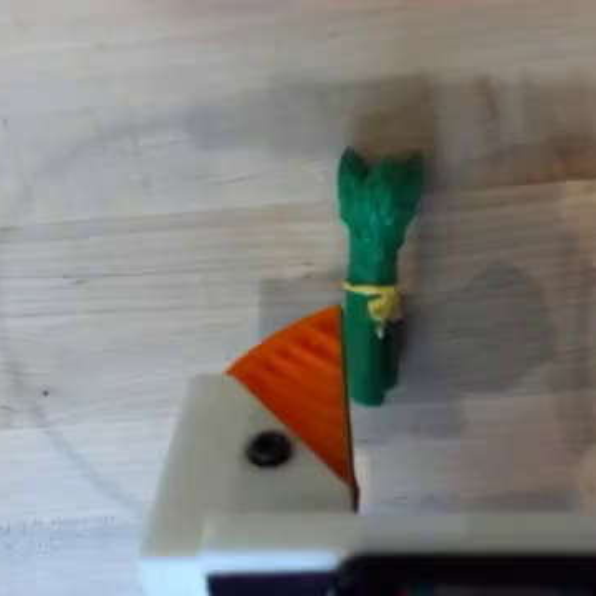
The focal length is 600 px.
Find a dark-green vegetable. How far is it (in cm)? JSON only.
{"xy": [371, 272], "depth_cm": 23.7}
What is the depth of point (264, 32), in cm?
24.2
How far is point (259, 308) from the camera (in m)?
0.26
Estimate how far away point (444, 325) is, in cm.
26.1
